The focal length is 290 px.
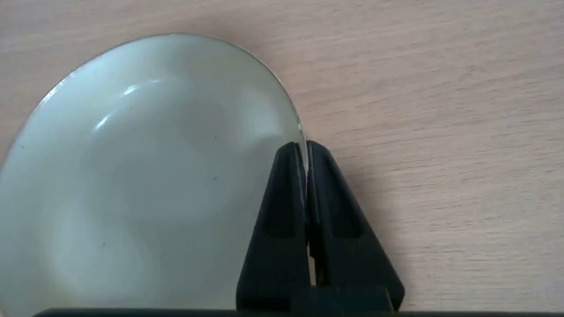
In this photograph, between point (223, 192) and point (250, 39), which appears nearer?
point (223, 192)

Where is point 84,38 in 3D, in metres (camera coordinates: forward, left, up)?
(0.230, 0.159, 0.095)

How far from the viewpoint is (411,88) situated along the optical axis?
0.167 meters

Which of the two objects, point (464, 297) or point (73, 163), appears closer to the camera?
point (464, 297)

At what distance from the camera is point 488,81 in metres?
0.161

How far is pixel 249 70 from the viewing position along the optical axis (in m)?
0.152

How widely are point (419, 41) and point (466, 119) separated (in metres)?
0.059

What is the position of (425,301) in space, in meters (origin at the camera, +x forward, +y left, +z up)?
(0.125, -0.064, -0.064)

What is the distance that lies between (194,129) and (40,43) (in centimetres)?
18.4

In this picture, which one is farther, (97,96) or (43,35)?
(43,35)

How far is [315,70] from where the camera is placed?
182 mm

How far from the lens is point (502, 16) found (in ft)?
0.581

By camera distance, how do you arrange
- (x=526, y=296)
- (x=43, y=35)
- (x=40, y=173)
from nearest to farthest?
(x=526, y=296)
(x=40, y=173)
(x=43, y=35)

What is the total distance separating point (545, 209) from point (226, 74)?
0.170 meters

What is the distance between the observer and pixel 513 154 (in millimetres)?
144

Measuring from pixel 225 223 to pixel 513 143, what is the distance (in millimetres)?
154

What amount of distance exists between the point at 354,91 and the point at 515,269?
116 millimetres

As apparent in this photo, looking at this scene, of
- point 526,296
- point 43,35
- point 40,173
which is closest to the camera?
point 526,296

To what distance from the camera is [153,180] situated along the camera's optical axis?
161mm

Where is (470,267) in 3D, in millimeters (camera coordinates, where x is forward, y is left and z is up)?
(128, -85, -50)

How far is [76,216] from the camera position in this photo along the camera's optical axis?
0.160m

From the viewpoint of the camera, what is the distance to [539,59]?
0.531ft

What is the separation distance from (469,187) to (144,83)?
0.186 meters
